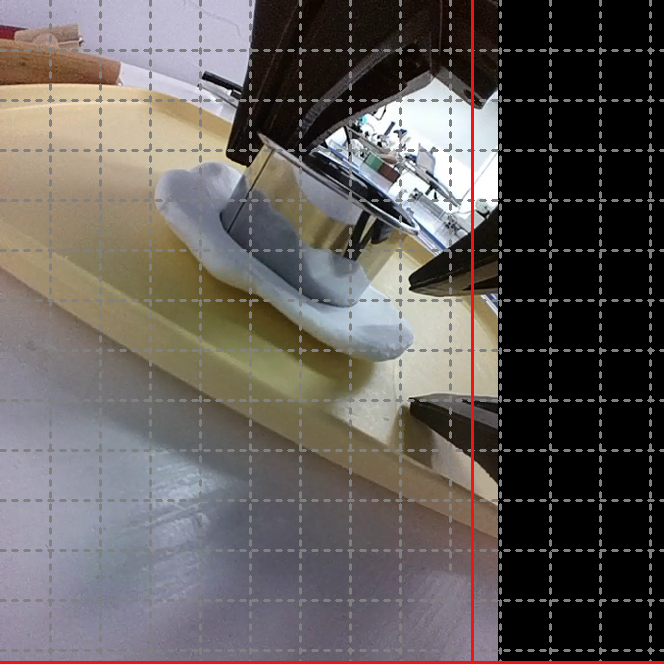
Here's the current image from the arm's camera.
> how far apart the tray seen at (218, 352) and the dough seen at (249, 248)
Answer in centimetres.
4.0
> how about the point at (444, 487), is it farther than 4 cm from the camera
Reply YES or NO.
YES
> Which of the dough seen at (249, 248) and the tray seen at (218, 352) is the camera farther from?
dough
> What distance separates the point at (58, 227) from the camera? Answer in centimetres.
7.4
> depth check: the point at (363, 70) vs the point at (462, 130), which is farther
point at (462, 130)
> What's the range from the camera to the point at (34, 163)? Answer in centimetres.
8.9
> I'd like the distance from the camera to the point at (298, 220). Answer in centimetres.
8.5
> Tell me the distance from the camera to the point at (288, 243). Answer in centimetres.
8.8
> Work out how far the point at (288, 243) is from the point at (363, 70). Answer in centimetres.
5.1
